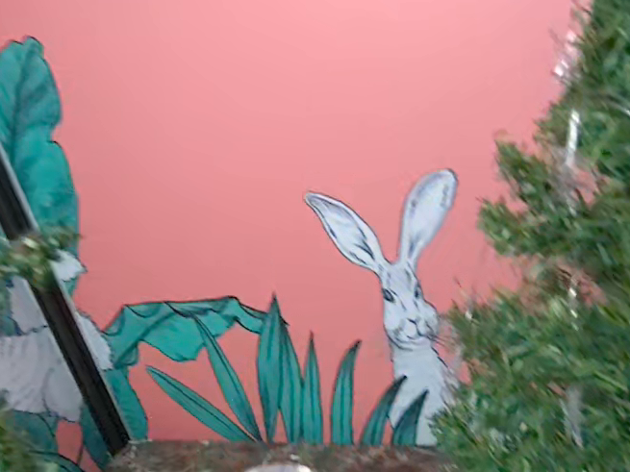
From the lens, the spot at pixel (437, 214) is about sixty-seven centimetres away.
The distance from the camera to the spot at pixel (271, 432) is eighty-six centimetres.
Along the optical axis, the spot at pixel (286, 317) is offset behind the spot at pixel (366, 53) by fourteen centimetres.
